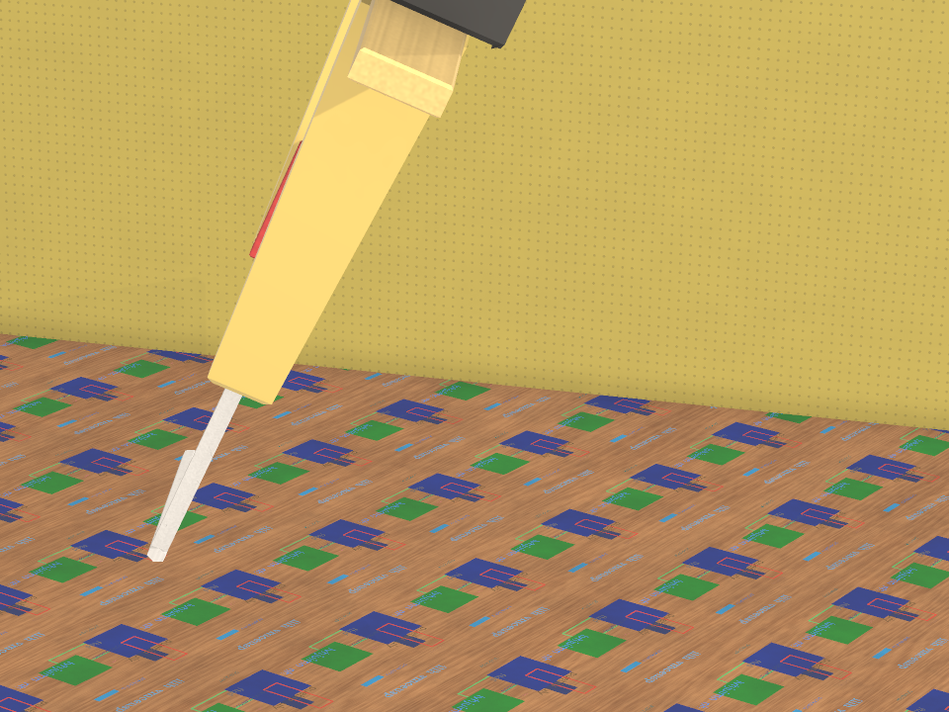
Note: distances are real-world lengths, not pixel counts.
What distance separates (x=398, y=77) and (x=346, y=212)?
0.053 m

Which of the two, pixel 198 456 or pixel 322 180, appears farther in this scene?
pixel 198 456

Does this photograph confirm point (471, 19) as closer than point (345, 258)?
Yes

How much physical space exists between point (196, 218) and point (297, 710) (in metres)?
1.128

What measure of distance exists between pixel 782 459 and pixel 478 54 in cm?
63.3

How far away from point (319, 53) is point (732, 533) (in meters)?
0.860

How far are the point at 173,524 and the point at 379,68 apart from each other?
139 millimetres

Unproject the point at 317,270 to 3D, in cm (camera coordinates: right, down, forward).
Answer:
(-2.7, -1.5, 53.1)

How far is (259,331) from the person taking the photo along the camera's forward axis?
0.540 metres

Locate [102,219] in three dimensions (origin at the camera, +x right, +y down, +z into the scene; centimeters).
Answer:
(-48.9, -18.0, 408.8)

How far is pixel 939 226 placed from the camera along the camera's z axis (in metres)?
3.811

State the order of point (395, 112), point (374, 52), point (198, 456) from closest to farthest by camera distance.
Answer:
point (374, 52) < point (395, 112) < point (198, 456)

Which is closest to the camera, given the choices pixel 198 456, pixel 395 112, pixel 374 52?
pixel 374 52

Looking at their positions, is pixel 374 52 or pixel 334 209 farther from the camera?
pixel 334 209

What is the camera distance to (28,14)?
13.206 feet

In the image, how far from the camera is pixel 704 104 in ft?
12.591

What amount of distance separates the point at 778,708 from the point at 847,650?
0.169 metres

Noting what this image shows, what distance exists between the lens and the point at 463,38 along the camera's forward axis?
0.490 metres

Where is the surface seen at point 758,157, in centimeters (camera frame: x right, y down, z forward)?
(35.1, -24.5, 384.1)

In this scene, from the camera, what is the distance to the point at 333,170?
0.519 m

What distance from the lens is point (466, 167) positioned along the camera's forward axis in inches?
155.14

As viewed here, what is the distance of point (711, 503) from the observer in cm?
363.3

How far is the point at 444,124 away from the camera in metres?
3.930
